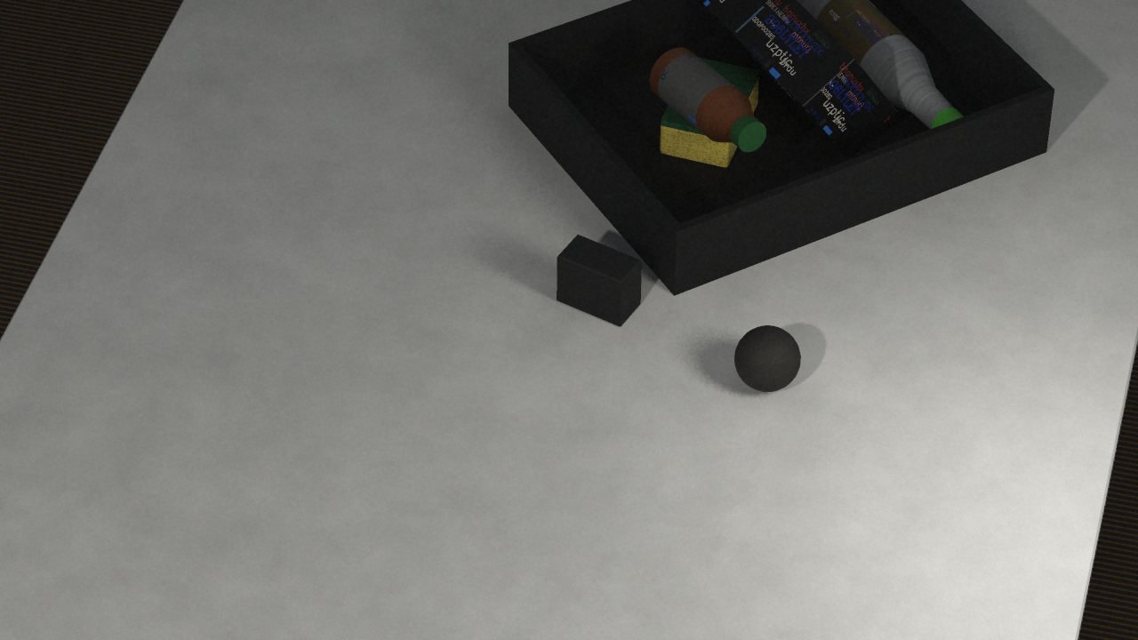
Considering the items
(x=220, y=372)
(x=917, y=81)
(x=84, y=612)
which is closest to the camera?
(x=84, y=612)

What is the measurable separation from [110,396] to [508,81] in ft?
1.778

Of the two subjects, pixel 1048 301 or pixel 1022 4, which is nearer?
pixel 1048 301

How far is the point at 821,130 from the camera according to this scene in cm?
330.4

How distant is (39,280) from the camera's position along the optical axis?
316.9 centimetres

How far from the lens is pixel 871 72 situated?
10.895 feet

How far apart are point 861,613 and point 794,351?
0.873 ft

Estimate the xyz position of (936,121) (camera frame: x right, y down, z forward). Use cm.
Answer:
(33.5, -18.1, 327.5)

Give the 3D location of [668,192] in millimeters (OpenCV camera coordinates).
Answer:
(90, -116, 3257)

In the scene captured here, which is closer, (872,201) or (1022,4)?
(872,201)

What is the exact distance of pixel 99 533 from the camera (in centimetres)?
294.4

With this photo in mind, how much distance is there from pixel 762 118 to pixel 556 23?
0.239 m

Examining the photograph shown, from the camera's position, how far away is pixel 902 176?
3.221 m

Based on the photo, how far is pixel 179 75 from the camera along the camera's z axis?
3.380m

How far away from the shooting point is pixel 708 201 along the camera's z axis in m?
3.249

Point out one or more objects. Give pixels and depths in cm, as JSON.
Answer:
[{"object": "block", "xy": [598, 280], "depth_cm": 310.7}, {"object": "bottle", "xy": [885, 57], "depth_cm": 331.4}]

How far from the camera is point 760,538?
115.99 inches

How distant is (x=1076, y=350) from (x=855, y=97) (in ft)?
1.050
